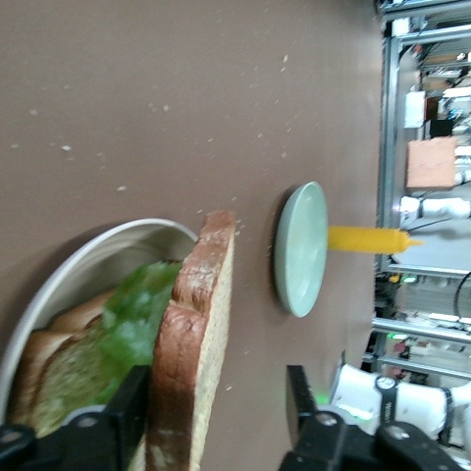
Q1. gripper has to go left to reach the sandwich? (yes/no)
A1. Yes

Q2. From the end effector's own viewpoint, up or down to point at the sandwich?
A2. up

